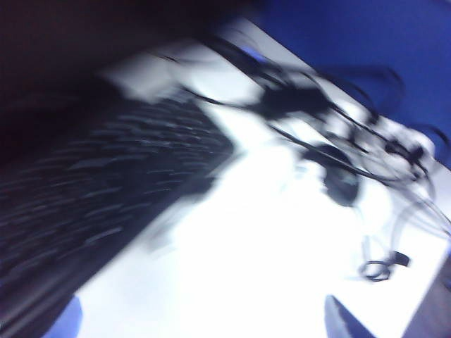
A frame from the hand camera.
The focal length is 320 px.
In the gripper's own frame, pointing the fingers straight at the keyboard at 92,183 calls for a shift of 14.8 cm to the left and 10.8 cm down.
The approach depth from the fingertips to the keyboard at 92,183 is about 24.0 cm.
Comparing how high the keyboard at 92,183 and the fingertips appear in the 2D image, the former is higher.
